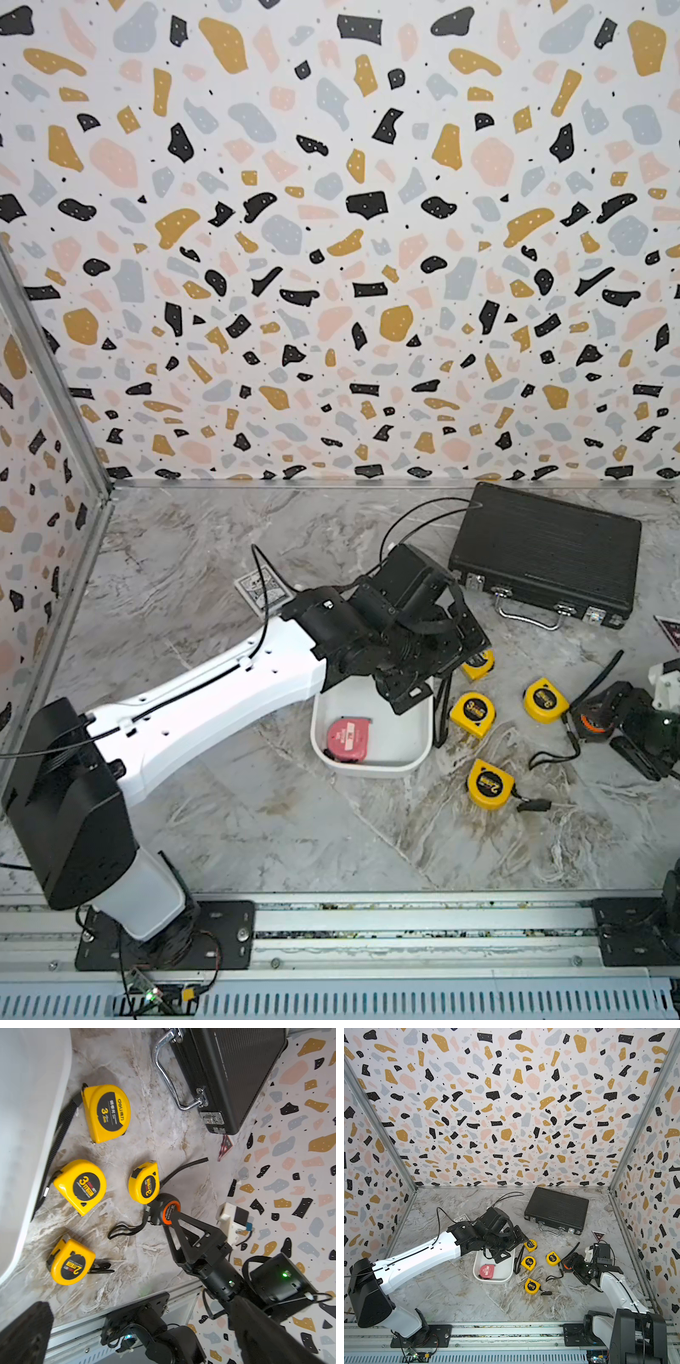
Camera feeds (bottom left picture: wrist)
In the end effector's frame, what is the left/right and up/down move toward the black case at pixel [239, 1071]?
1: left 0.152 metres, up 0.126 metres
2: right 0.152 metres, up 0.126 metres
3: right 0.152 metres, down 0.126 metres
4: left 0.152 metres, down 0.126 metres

2

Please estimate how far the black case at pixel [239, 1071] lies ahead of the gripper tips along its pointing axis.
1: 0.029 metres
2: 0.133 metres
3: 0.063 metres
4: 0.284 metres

4

